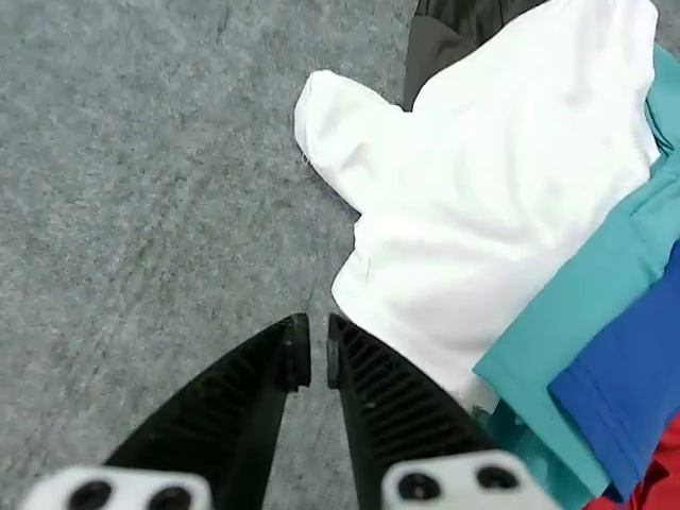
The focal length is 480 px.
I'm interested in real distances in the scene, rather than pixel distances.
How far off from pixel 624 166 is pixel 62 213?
0.32 m

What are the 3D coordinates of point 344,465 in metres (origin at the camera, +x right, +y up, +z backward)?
(0.010, -0.117, -0.263)

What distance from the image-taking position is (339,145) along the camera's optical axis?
0.28m

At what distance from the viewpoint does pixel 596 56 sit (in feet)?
1.01

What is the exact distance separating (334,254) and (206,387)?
0.18 m

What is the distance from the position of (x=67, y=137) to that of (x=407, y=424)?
255 millimetres

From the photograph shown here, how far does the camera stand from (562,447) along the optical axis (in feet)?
0.65

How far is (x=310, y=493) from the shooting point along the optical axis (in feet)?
0.85

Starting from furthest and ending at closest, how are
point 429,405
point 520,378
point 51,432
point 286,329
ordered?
point 51,432, point 520,378, point 286,329, point 429,405

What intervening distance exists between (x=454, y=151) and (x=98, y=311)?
219mm

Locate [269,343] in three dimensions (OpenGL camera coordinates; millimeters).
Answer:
(-14, -23, -118)

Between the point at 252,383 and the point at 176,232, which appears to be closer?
the point at 252,383

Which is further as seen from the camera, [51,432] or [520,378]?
[51,432]

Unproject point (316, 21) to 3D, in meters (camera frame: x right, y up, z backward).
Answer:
(-0.007, 0.142, -0.303)

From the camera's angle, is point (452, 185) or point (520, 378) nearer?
point (520, 378)

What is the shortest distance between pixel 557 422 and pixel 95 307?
22.7 centimetres

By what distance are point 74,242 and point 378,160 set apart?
17.4cm

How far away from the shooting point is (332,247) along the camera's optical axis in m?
0.28

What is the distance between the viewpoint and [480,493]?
0.234ft

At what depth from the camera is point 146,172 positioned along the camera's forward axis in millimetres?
270

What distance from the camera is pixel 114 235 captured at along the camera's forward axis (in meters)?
0.26

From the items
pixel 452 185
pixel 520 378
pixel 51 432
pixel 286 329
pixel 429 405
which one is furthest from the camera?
pixel 452 185

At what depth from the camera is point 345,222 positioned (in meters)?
0.28
